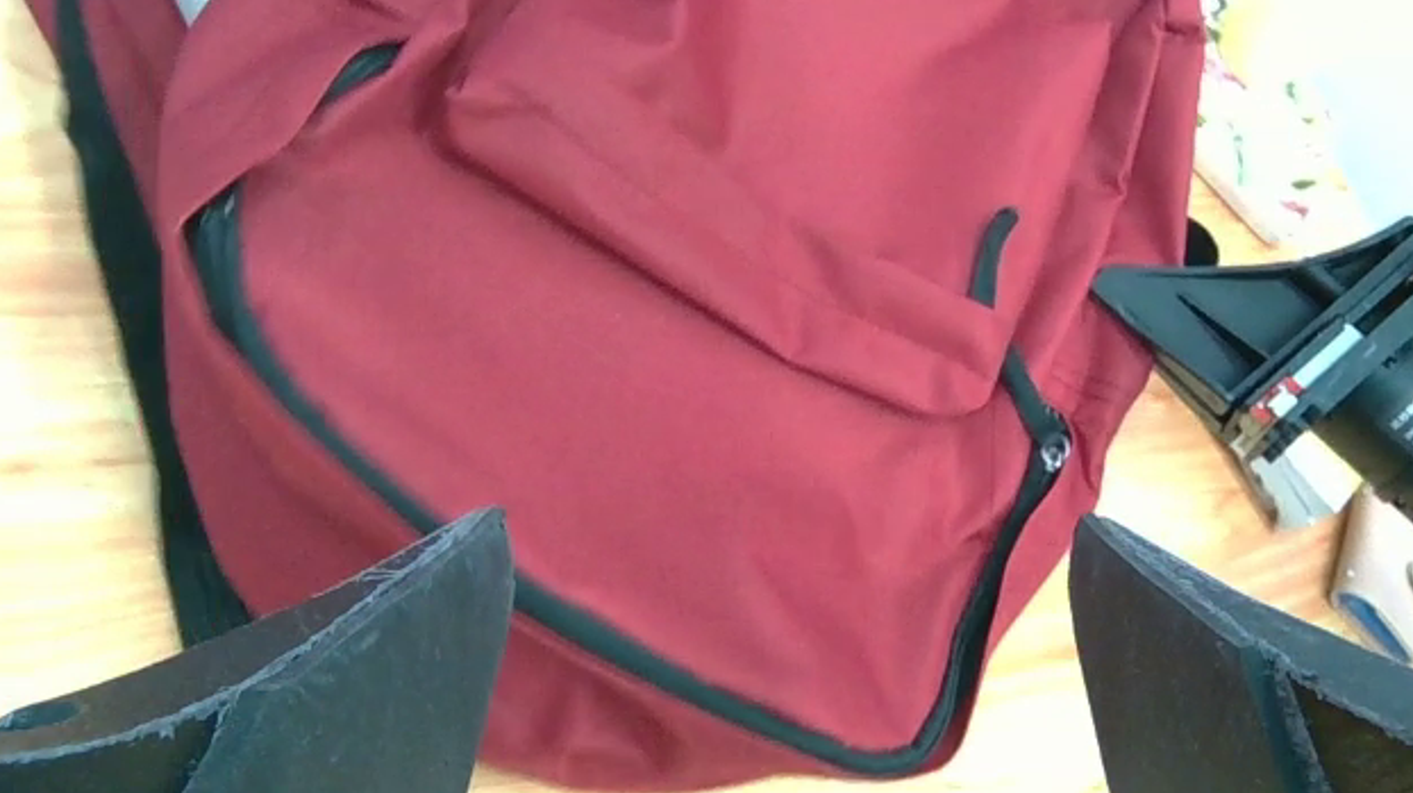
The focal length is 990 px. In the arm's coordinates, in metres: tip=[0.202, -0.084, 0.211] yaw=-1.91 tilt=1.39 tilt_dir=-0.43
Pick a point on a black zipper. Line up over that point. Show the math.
Black zipper: pixel (548, 610)
Spot straight below the gripper: (477, 730)
Gap right in the picture ≈ 0.001 m
Gap up in the picture ≈ 0.023 m
Picture right, in the arm's axes = (cos(yaw), sin(yaw)) = (cos(-1.91), sin(-1.91)) = (-0.333, -0.943)
Picture up, in the arm's axes = (-sin(yaw), cos(yaw)) = (0.943, -0.333)
Move = gap right × picture right + gap up × picture up = 0.001 × (-0.333, -0.943) + 0.023 × (0.943, -0.333) = (0.021, -0.009) m
New position = tip + move = (0.202, -0.084) + (0.021, -0.009) = (0.223, -0.093) m
Distance to move = √(0.021² + (-0.009)²) = 0.023 m
Lined up before the move (within 0.02 m)? 0.023 ≥ 0.02, so no
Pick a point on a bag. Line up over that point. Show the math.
Bag: pixel (641, 164)
Spot straight below the gripper: (477, 730)
Gap right in the picture ≈ 0.012 m
Gap up in the picture ≈ 0.179 m
Picture right, in the arm's axes = (cos(yaw), sin(yaw)) = (cos(-1.91), sin(-1.91)) = (-0.333, -0.943)
Picture up, in the arm's axes = (-sin(yaw), cos(yaw)) = (0.943, -0.333)
Move = gap right × picture right + gap up × picture up = 0.012 × (-0.333, -0.943) + 0.179 × (0.943, -0.333) = (0.165, -0.071) m
New position = tip + move = (0.202, -0.084) + (0.165, -0.071) = (0.367, -0.155) m
Distance to move = √(0.165² + (-0.071)²) = 0.180 m
Lined up before the move (within 0.02 m)? 0.180 ≥ 0.02, so no
